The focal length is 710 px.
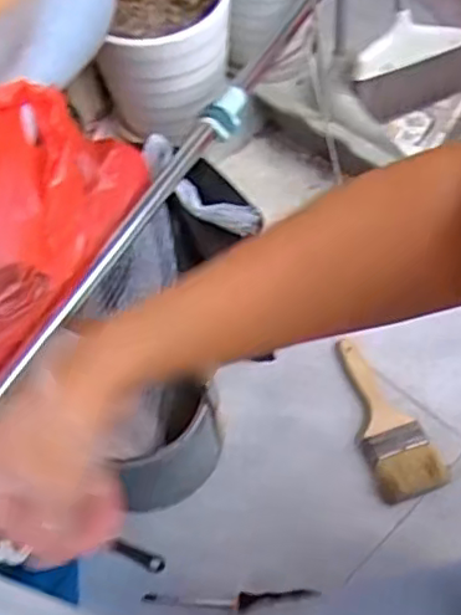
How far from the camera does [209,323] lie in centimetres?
32.3

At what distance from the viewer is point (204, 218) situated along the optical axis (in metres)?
0.908

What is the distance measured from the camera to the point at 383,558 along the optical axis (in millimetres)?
754

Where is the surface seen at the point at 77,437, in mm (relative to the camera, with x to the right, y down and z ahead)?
(-70, 60, 322)

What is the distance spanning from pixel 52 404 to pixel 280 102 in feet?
2.685

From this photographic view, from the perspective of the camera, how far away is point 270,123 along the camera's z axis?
3.659 feet

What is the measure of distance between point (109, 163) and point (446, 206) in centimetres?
51.4

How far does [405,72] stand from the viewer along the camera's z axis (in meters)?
1.075

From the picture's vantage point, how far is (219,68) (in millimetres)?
1043

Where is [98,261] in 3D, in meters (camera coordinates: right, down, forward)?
(-0.126, -0.042, 0.694)

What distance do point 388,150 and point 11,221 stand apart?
0.588 meters

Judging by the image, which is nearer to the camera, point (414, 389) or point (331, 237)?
point (331, 237)

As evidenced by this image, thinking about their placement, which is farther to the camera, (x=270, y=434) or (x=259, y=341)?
(x=270, y=434)

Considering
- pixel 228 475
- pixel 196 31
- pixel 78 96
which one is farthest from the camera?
pixel 78 96

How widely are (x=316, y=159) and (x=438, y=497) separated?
0.548 meters

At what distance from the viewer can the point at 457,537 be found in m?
0.763

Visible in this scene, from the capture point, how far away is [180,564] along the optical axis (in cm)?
73.9

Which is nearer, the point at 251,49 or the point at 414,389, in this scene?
the point at 414,389

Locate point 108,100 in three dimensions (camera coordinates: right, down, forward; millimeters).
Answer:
(-189, -320, 1148)

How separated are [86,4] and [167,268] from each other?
0.306 metres

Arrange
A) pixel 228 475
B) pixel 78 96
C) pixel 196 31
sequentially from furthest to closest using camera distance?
pixel 78 96, pixel 196 31, pixel 228 475

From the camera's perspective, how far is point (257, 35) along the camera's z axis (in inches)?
44.80

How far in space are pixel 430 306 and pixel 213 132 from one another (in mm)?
520
